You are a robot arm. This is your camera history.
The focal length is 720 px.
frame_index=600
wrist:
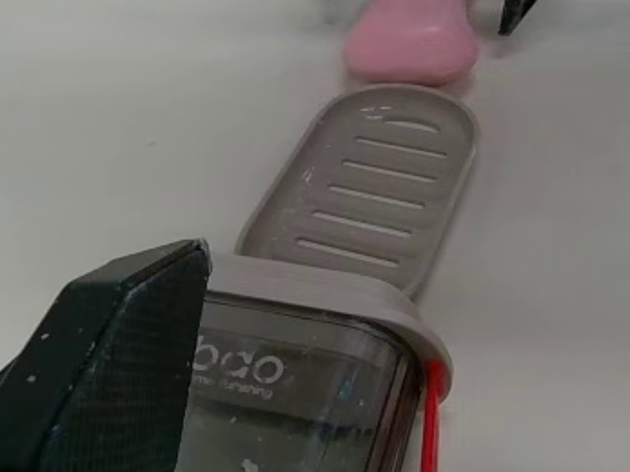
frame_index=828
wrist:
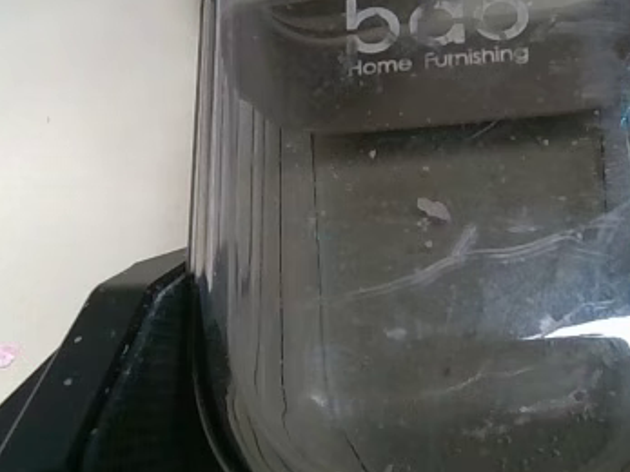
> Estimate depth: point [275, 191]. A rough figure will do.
Roughly 3 inches.
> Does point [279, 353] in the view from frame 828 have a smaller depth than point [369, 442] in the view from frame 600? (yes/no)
Yes.
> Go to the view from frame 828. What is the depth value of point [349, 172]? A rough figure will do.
Roughly 3 inches.
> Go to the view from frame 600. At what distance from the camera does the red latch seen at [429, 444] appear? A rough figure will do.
Roughly 6 inches.
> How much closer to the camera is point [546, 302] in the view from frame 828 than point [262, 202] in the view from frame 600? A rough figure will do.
6 inches.
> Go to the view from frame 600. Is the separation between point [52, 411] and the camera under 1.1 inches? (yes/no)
No.
